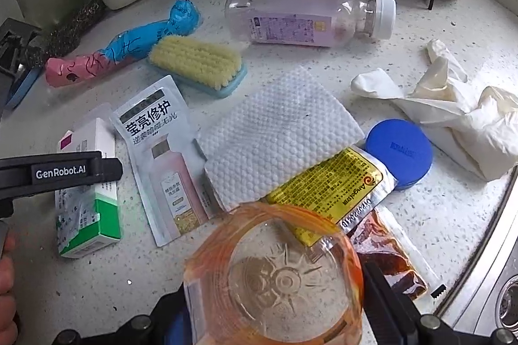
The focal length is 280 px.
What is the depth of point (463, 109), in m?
0.154
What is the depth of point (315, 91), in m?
0.184
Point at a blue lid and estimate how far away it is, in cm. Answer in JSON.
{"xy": [396, 142], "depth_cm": 16.5}
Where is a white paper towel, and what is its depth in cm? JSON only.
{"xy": [292, 124], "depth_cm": 17.4}
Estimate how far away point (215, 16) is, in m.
0.255
